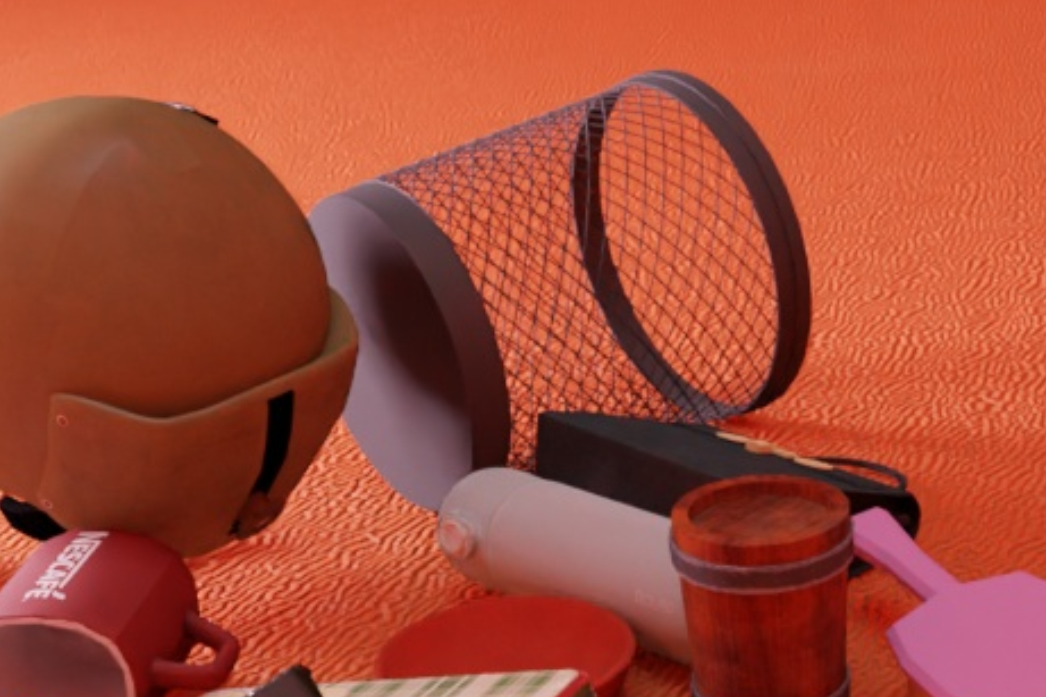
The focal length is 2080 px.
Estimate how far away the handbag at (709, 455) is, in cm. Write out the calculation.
Edges: (535, 457), (920, 503)
Physical size parallel to the image plane ≈ 21.6 cm
Size in pixels = √((920 − 535)² + (503 − 457)²) = 388 px
Depth = focal length × physical size / size in pixels = 2080 × 21.6 / 388 = 115.8 cm
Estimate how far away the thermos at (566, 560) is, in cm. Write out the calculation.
Edges: (439, 506), (683, 601)
Physical size parallel to the image plane ≈ 13.3 cm
Size in pixels = √((683 − 439)² + (601 − 506)²) = 262 px
Depth = focal length × physical size / size in pixels = 2080 × 13.3 / 262 = 105.6 cm
